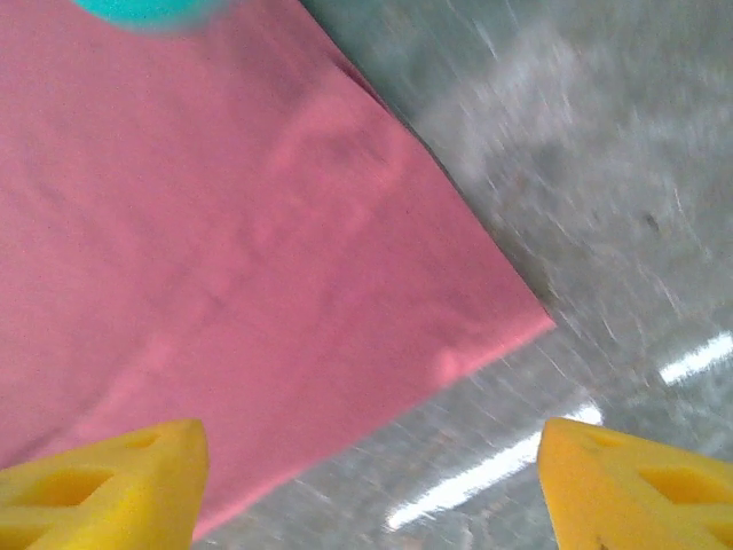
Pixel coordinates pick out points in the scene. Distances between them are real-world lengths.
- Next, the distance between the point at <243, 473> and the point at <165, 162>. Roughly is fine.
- 0.17 m
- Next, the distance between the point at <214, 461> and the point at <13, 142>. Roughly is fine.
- 0.21 m
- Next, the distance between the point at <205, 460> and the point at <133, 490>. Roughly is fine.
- 0.03 m
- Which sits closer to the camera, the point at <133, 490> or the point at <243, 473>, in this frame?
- the point at <133, 490>
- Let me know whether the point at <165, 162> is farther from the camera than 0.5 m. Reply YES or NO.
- NO
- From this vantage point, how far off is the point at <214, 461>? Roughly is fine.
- 0.25 m
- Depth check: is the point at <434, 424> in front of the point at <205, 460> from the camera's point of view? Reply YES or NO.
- NO
